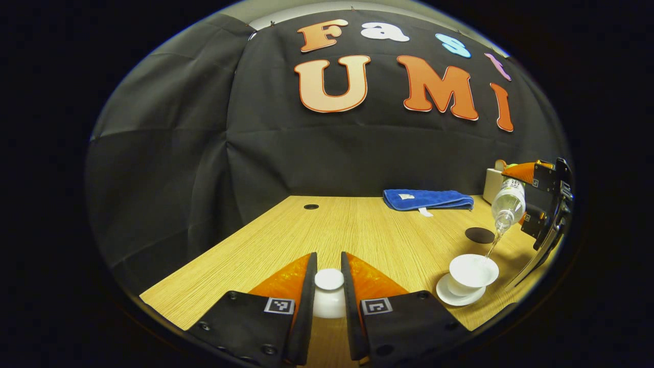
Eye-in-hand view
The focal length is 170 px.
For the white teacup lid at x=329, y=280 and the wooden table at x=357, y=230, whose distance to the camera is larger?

the wooden table

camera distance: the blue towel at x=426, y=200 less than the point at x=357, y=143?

yep

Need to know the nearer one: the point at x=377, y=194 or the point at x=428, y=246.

the point at x=428, y=246

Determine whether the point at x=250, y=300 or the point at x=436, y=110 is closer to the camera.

the point at x=250, y=300

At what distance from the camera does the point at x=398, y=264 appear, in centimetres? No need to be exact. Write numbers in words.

twenty-six centimetres

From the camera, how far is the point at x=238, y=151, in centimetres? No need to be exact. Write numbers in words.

sixty-three centimetres

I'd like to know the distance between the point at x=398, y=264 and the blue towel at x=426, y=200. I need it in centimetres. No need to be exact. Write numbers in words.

thirty-eight centimetres

